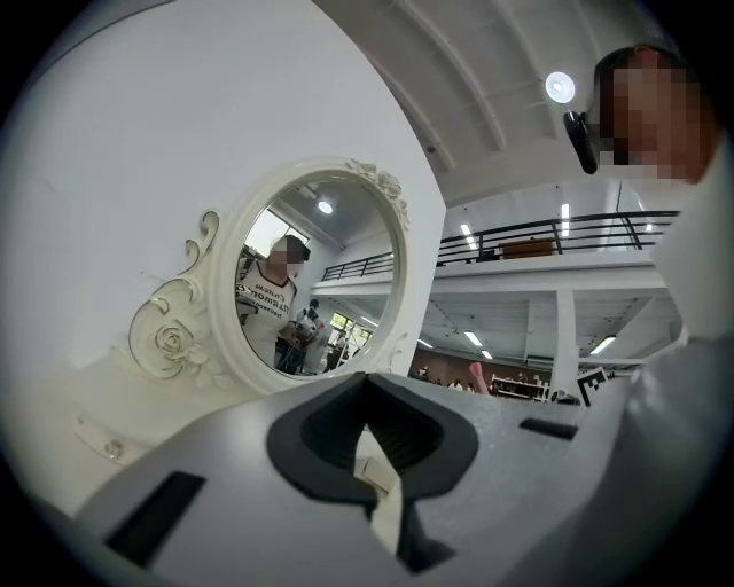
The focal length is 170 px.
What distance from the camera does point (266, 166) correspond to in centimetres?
27.9

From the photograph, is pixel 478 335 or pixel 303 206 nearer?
pixel 303 206

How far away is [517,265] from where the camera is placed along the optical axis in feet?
6.26

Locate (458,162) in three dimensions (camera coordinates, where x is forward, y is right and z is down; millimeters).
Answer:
(3267, 2218, -3092)

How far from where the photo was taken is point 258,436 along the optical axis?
1.71 inches

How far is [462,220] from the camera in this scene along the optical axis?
436.8 cm

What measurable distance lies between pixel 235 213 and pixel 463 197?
14.707 ft

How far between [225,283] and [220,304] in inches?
1.37

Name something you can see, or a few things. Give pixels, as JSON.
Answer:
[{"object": "mirror", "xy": [314, 287]}]

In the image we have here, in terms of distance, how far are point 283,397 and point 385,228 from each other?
1.901 feet

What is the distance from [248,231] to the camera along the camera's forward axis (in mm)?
264

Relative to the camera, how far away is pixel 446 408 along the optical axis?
62 mm

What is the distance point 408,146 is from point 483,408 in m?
1.01

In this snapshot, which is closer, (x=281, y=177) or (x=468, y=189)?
(x=281, y=177)

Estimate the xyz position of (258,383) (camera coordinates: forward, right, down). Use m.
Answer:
(0.259, -0.194, 0.168)

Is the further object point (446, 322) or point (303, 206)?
point (446, 322)

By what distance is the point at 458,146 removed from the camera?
2981 mm

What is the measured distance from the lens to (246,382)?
0.799 ft
